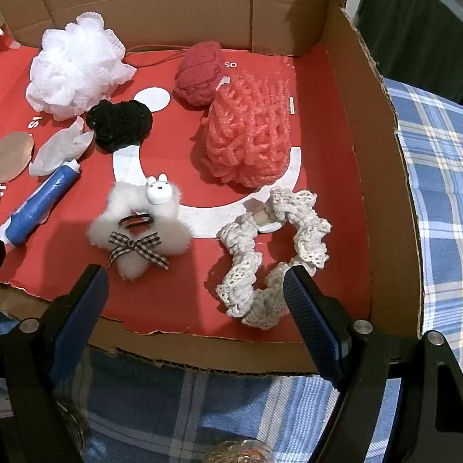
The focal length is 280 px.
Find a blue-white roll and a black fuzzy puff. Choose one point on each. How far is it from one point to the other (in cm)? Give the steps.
Blue-white roll: at (24, 220), depth ≈ 16.3 cm
Black fuzzy puff: at (122, 124), depth ≈ 18.4 cm
Gap across the image ≈ 9.2 cm
Depth gap = 18.4 - 16.3 = 2.1 cm
Straight-line distance = sqrt(gap across the image^2 + depth gap^2) = sqrt(9.2^2 + 2.1^2) = 9.4 cm
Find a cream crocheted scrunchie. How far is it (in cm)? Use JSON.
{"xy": [260, 307], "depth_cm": 12.6}
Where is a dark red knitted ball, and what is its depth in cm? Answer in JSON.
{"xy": [202, 71], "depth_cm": 20.1}
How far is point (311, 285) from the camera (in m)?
0.091
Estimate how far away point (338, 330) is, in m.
0.068
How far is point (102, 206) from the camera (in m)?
0.183
